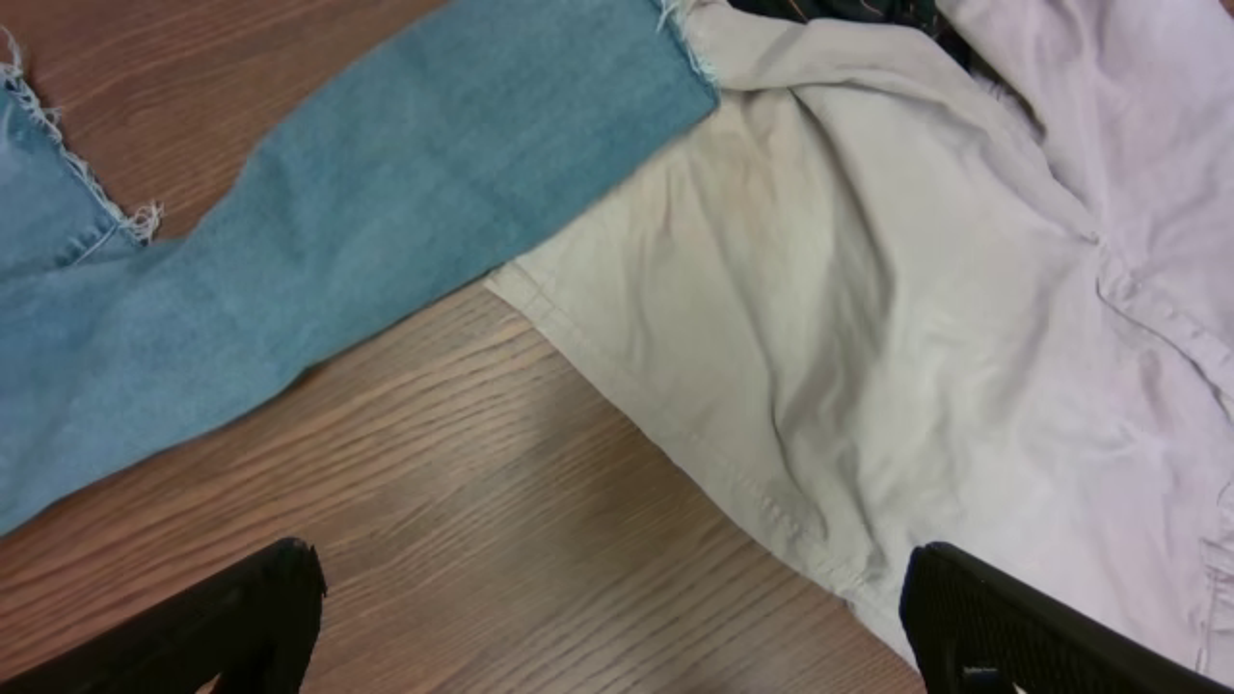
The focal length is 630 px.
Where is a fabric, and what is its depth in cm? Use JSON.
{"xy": [841, 297], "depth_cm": 34.1}
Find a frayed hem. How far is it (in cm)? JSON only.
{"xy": [139, 224], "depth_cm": 35.2}
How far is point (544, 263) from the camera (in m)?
0.36
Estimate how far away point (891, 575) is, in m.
0.35
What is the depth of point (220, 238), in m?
0.35
